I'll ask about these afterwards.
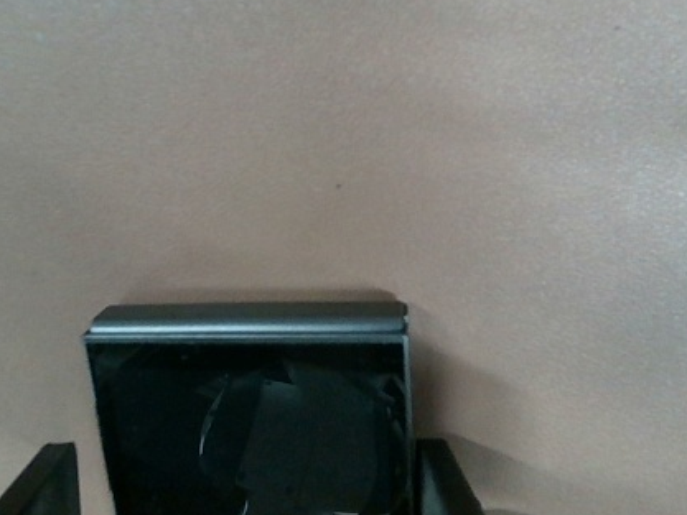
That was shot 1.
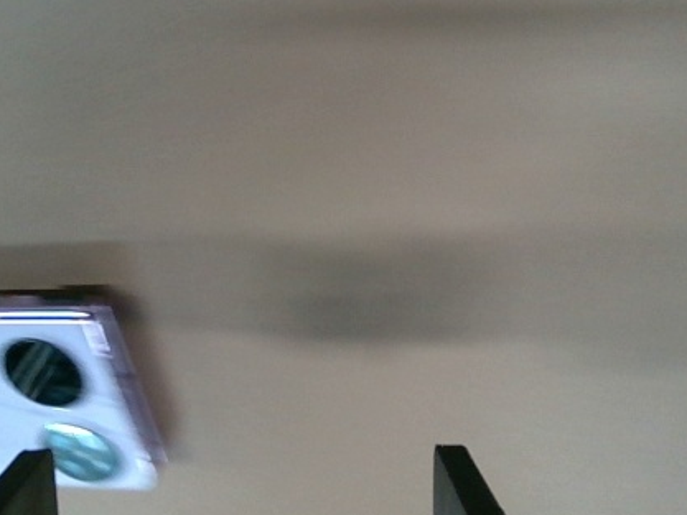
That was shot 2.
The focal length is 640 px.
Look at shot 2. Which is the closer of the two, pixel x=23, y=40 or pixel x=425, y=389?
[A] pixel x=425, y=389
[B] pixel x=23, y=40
B
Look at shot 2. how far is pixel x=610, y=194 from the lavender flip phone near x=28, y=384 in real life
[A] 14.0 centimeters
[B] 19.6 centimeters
B
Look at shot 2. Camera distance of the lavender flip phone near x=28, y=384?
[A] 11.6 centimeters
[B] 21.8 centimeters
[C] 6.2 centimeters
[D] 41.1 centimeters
B
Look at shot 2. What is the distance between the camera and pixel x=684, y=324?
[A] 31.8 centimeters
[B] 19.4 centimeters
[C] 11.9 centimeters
B
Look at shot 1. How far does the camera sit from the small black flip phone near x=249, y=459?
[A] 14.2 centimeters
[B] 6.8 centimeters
A
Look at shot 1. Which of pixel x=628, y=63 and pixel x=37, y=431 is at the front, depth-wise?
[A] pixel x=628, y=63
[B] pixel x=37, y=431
A
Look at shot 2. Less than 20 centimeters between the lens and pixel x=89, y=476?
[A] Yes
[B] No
B
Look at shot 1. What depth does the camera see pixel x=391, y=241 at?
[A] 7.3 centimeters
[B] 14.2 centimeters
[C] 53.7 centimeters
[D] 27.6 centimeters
B
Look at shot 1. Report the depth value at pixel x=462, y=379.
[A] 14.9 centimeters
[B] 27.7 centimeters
A
